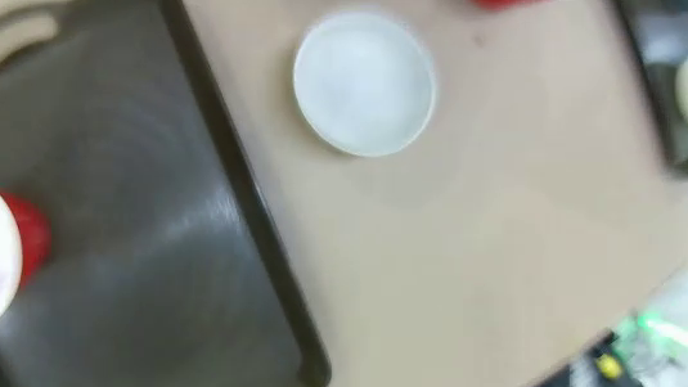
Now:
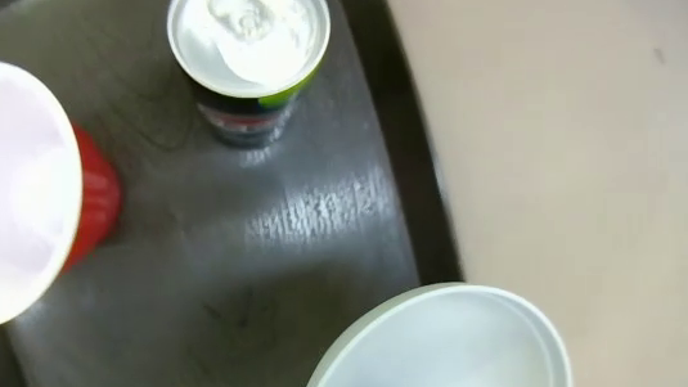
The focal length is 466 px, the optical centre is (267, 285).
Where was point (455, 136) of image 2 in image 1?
[281, 154]
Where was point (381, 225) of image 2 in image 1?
[229, 227]
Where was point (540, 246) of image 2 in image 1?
[366, 224]
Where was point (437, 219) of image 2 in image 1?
[268, 218]
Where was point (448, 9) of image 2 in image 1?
[268, 55]
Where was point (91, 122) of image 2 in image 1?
[23, 184]
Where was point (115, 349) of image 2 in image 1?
[60, 337]
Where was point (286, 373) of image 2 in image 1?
[179, 340]
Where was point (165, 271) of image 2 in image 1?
[86, 280]
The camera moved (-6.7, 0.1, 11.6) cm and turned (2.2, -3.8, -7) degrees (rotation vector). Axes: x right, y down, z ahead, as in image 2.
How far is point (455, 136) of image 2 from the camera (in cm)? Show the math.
Same point in image 1: (281, 154)
Lens distortion: too large to triangulate
Depth ≈ 26.1 cm
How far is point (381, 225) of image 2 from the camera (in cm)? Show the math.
Same point in image 1: (229, 227)
Lens distortion: small
Without the rotation = (229, 227) rotated by (-2.2, 3.8, 7) degrees = (266, 243)
Disparity in x = 266 − 381 = -115 px
Pixels from centre = 266 − 267 = -1 px
Depth = (focal length × move right − pixels from centre × move ahead) ÷ disparity = (466 × (-6.7) − (-1) × 11.6) ÷ (-115) = (-3122.2 − (-11.6)) ÷ (-115) = -3110.6 ÷ (-115) = 27.0 cm
